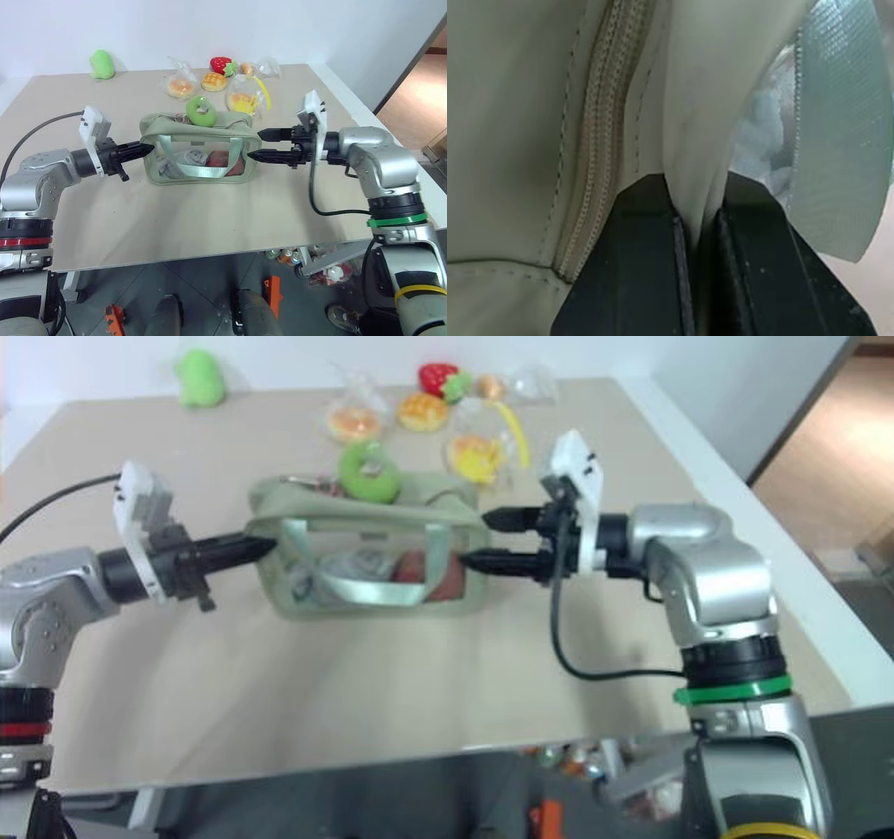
what is distance of the zipper near <615, 55> to the camera
No need to be exact.
Answer:
0.10 m
what depth is the spot at <759, 301> at
No need to be exact.
Answer:
0.07 m
Which is farther out, the spot at <881, 188> or the spot at <650, 63>?
Answer:
the spot at <881, 188>
Find the distance between the spot at <474, 233> and the camera. No need to be exact.
Answer:
0.12 m
What distance is the spot at <531, 75> from the camera at? No need to be exact.
Answer:
0.10 m
For this image, determine the depth of the spot at <614, 162>. No need to be exact.
Answer:
0.11 m
What's the camera depth reading for the spot at <459, 33>? No need to be exact.
Answer:
0.10 m
